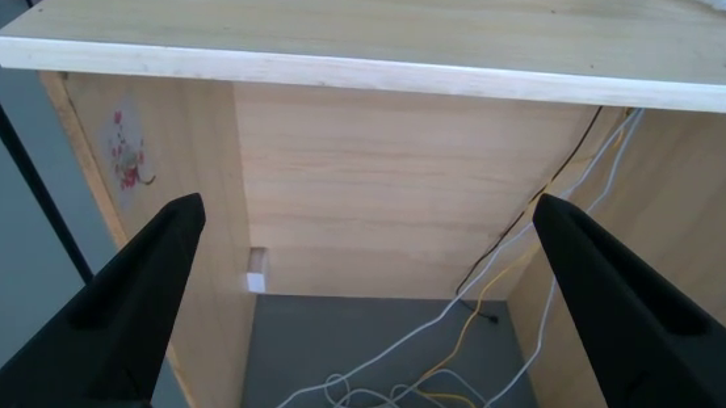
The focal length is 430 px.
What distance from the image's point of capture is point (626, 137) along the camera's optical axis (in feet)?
2.821

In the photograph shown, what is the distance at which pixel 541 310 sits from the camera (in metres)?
1.109

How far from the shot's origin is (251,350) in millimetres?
1106

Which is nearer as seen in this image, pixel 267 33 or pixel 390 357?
pixel 267 33

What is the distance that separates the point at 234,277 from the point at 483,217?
1.923 ft

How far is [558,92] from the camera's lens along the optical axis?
229mm

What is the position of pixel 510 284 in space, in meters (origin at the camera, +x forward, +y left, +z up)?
(1.221, -0.400, -0.223)

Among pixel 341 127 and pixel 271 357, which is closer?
pixel 341 127

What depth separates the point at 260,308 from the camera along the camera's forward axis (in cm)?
118.4

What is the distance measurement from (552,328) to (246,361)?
0.751 meters

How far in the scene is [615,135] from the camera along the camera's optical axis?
2.850ft

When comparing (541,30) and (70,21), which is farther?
(541,30)

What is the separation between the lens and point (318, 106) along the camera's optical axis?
830 mm

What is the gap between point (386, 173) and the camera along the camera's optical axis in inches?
37.34

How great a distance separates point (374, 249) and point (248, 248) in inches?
12.29

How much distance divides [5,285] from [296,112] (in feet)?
2.926

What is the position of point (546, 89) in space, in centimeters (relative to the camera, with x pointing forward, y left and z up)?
(22.2, -8.9, 5.5)

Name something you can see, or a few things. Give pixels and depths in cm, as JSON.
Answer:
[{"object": "counter", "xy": [314, 40], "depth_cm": 22.5}]
